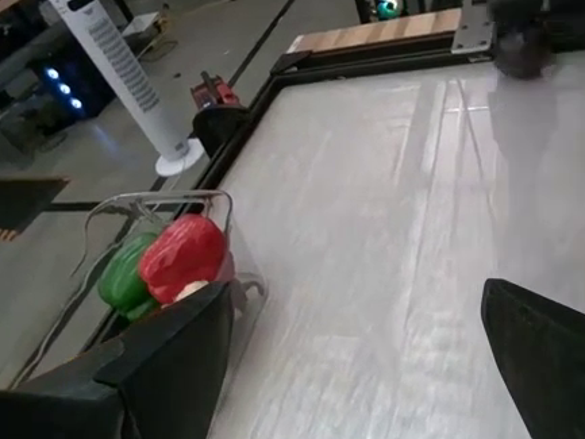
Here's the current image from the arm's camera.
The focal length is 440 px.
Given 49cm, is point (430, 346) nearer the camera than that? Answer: yes
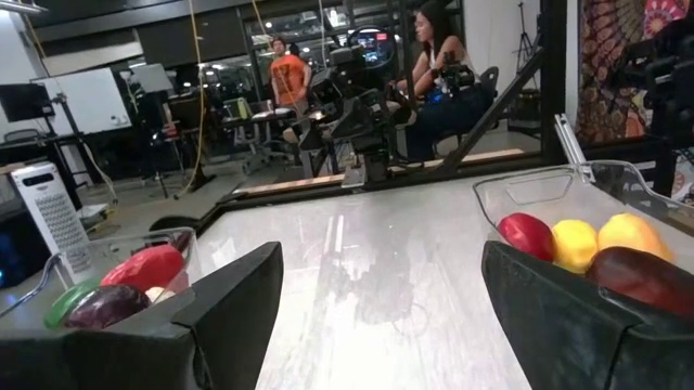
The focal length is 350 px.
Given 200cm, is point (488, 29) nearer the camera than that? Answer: no
